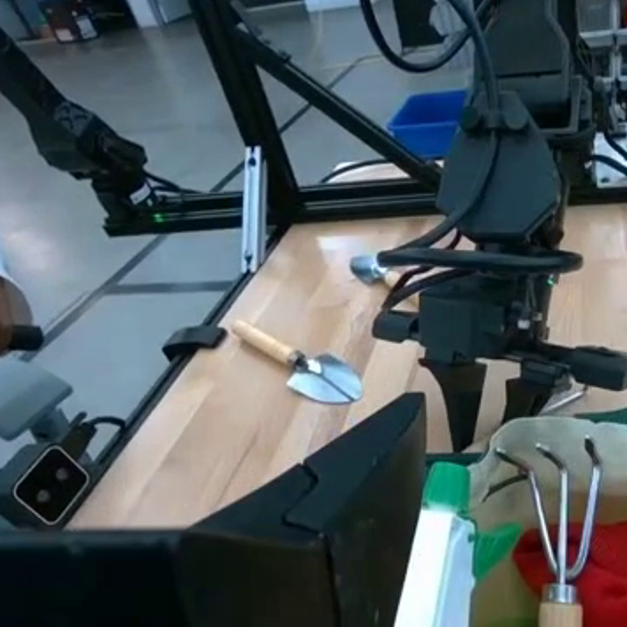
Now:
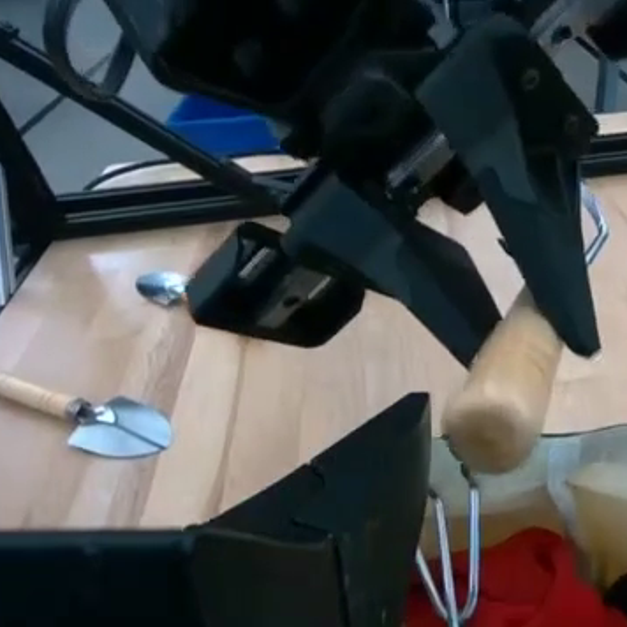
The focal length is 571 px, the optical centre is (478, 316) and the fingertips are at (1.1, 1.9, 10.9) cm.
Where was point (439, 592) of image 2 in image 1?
[553, 552]
